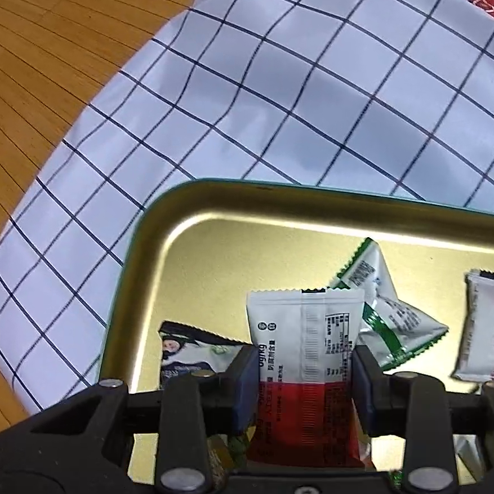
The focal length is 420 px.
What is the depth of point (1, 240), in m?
0.244
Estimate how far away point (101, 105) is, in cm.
27.8
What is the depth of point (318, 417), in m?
0.135
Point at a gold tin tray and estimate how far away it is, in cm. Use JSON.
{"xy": [212, 242], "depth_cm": 24.0}
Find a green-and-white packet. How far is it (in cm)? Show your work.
Position in the image: (396, 331)
Opposite edges: (345, 266), (418, 353)
Apparent size = sqrt((418 - 345)^2 + (353 - 266)^2) = 114 px
Physical size: about 5.9 cm
Distance from the camera = focal length * physical size / apparent size = 420 * 5.9 / 114 = 21.7 cm
